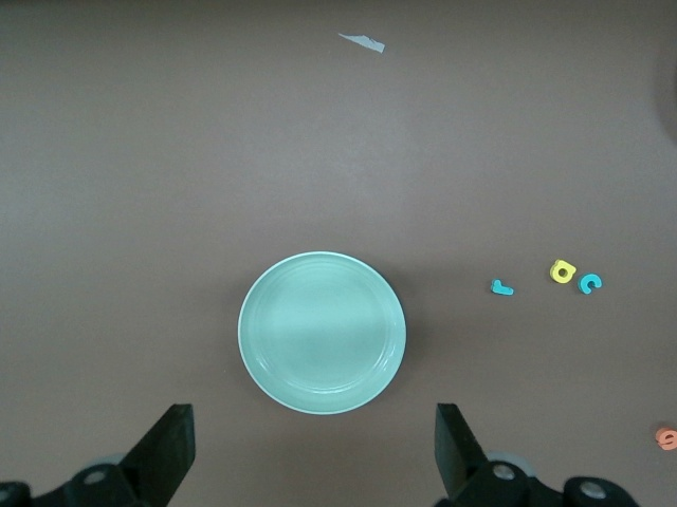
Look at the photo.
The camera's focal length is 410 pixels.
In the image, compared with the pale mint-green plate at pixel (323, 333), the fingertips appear lower.
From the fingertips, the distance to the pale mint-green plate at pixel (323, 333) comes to 13.3 inches.
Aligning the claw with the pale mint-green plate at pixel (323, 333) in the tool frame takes 0.5 inches left and 2.3 inches down.
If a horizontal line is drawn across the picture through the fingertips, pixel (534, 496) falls below it.
